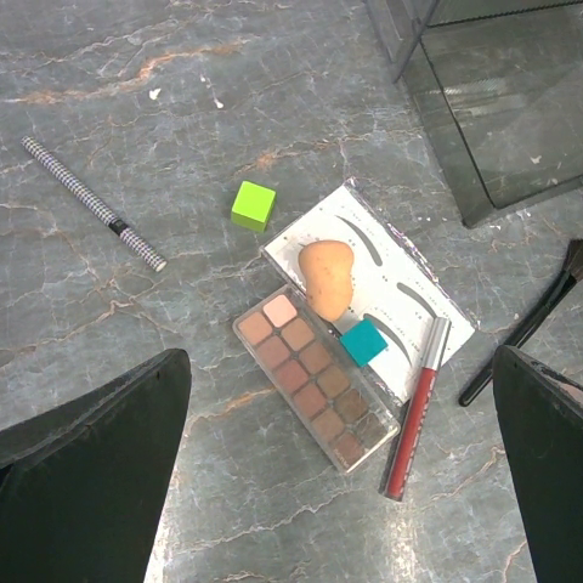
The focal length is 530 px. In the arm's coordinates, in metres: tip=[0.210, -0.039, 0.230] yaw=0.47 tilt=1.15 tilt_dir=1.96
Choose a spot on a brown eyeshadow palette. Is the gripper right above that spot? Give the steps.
Brown eyeshadow palette: pixel (315, 395)
Where the gripper would land: (279, 400)
Gap right in the image ≈ 0.023 m
Gap up in the image ≈ 0.004 m
Image right, in the arm's axes = (cos(yaw), sin(yaw)) = (cos(0.47), sin(0.47)) = (0.892, 0.453)
Image up, in the arm's axes = (-sin(yaw), cos(yaw)) = (-0.453, 0.892)
Move = gap right * image right + gap up * image up = 0.023 * (0.892, 0.453) + 0.004 * (-0.453, 0.892) = (0.019, 0.014) m
Target = tip + move = (0.210, -0.039) + (0.019, 0.014) = (0.229, -0.025) m
Length of the move = sqrt(0.019^2 + 0.014^2) = 0.024 m
Lined up (within 0.02 m)? 0.024 >= 0.02, so no
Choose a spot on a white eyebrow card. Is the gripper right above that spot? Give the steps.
White eyebrow card: pixel (392, 261)
Where the gripper would land: (279, 400)
Gap right in the image ≈ 0.083 m
Gap up in the image ≈ 0.105 m
Image right, in the arm's axes = (cos(yaw), sin(yaw)) = (cos(0.47), sin(0.47)) = (0.892, 0.453)
Image up, in the arm's axes = (-sin(yaw), cos(yaw)) = (-0.453, 0.892)
Move = gap right * image right + gap up * image up = 0.083 * (0.892, 0.453) + 0.105 * (-0.453, 0.892) = (0.026, 0.131) m
Target = tip + move = (0.210, -0.039) + (0.026, 0.131) = (0.236, 0.092) m
Length of the move = sqrt(0.026^2 + 0.131^2) = 0.134 m
Lined up (within 0.02 m)? 0.134 >= 0.02, so no
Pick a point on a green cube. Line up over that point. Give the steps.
Green cube: pixel (252, 204)
Where the gripper would land: (279, 400)
Gap right in the image ≈ -0.025 m
Gap up in the image ≈ 0.132 m
Image right, in the arm's axes = (cos(yaw), sin(yaw)) = (cos(0.47), sin(0.47)) = (0.892, 0.453)
Image up, in the arm's axes = (-sin(yaw), cos(yaw)) = (-0.453, 0.892)
Move = gap right * image right + gap up * image up = -0.025 * (0.892, 0.453) + 0.132 * (-0.453, 0.892) = (-0.082, 0.106) m
Target = tip + move = (0.210, -0.039) + (-0.082, 0.106) = (0.128, 0.067) m
Length of the move = sqrt((-0.082)^2 + 0.106^2) = 0.134 m
Lined up to begin with (within 0.02 m)? 0.134 >= 0.02, so no
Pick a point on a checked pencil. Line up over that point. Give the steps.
Checked pencil: pixel (92, 203)
Where the gripper would land: (279, 400)
Gap right in the image ≈ -0.134 m
Gap up in the image ≈ 0.132 m
Image right, in the arm's axes = (cos(yaw), sin(yaw)) = (cos(0.47), sin(0.47)) = (0.892, 0.453)
Image up, in the arm's axes = (-sin(yaw), cos(yaw)) = (-0.453, 0.892)
Move = gap right * image right + gap up * image up = -0.134 * (0.892, 0.453) + 0.132 * (-0.453, 0.892) = (-0.179, 0.057) m
Target = tip + move = (0.210, -0.039) + (-0.179, 0.057) = (0.031, 0.018) m
Length of the move = sqrt((-0.179)^2 + 0.057^2) = 0.188 m
Lined up to begin with (within 0.02 m)? 0.188 >= 0.02, so no
